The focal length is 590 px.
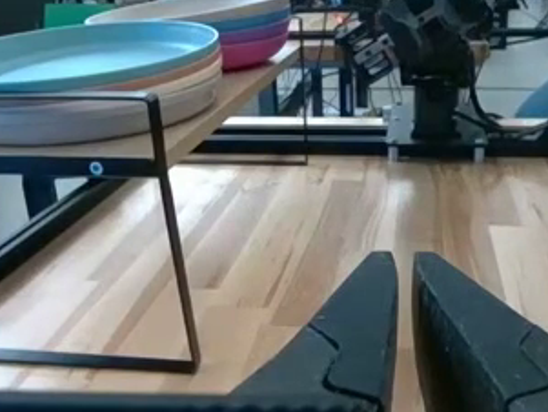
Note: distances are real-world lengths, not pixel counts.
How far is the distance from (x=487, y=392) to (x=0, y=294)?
1.655ft

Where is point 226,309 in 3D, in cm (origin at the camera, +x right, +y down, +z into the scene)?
(-3.4, 7.7, 45.7)

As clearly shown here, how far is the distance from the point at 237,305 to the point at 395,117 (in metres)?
0.408

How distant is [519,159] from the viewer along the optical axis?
0.702m

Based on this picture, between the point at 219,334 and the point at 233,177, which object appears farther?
the point at 233,177

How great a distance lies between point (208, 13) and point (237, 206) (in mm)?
214

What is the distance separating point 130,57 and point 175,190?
252 mm

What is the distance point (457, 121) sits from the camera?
74.2 centimetres

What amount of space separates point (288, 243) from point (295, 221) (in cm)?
4.6

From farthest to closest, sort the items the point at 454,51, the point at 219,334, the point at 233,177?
the point at 233,177, the point at 454,51, the point at 219,334

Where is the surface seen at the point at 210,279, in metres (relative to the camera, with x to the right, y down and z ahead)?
(-0.050, 0.060, 0.501)

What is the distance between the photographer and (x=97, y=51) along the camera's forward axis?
0.481m

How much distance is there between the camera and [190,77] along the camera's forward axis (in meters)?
0.372

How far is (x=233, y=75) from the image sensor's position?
0.528m

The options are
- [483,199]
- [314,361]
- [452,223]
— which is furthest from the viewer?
[483,199]

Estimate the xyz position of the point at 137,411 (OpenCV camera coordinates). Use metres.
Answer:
(-0.008, 0.013, 0.038)

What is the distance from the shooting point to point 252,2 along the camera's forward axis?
0.516 meters

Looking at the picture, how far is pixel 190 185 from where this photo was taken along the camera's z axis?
70.4cm

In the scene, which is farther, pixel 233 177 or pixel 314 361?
pixel 233 177

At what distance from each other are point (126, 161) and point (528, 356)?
0.938ft

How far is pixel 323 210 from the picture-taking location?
60.8cm

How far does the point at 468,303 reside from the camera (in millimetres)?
80

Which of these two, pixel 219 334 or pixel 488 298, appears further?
pixel 219 334
